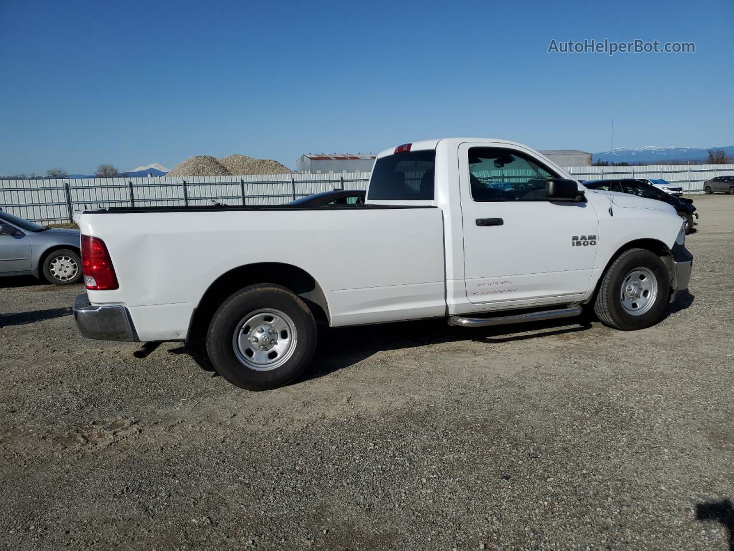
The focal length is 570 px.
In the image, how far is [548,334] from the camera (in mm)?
6059

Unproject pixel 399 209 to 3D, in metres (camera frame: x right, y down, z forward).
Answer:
(0.27, -0.55, 4.79)

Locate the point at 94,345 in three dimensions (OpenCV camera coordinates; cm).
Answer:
(-286, 74, 602)

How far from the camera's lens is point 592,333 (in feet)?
19.8

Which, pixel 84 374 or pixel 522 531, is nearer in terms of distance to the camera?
pixel 522 531

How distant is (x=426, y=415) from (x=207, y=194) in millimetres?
26456

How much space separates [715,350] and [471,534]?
3.87m

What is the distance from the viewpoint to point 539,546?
262cm

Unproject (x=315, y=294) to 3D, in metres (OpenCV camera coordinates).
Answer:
(-0.43, 0.16, 4.84)

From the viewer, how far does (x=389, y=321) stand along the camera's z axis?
4934 millimetres

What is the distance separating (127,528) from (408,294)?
110 inches

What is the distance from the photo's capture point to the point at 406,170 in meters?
5.89

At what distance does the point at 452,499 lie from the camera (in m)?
3.02

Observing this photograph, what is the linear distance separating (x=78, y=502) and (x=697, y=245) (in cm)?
1387

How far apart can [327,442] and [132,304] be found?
70.6 inches

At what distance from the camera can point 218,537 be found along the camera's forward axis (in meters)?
2.76

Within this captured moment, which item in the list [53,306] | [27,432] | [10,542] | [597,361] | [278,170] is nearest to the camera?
[10,542]

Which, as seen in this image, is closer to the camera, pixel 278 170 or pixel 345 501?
pixel 345 501

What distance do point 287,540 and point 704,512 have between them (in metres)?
2.05

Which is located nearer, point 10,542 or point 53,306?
point 10,542

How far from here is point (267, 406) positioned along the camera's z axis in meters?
4.34

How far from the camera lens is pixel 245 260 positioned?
14.4ft

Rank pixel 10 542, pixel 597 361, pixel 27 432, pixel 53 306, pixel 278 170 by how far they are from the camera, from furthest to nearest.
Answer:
pixel 278 170
pixel 53 306
pixel 597 361
pixel 27 432
pixel 10 542
